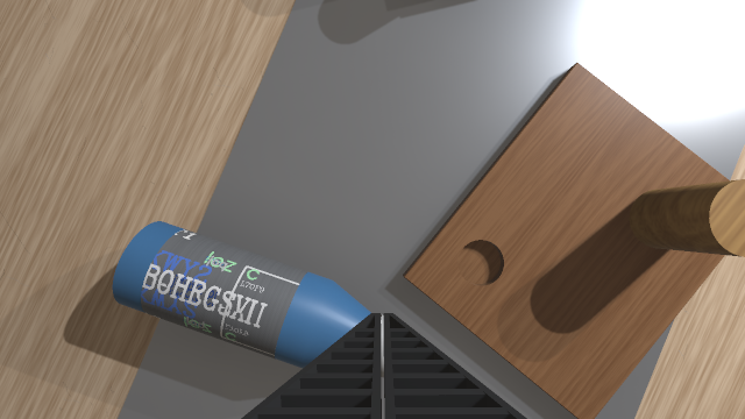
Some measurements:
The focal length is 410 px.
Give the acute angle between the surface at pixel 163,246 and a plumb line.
48°
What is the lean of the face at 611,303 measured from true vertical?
90°
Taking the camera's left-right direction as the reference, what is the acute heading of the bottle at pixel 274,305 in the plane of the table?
19°
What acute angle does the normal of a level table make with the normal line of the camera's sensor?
2°
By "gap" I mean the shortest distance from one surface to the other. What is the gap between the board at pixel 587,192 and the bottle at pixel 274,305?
2 cm
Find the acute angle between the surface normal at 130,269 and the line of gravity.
3°
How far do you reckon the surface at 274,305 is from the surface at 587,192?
18 cm
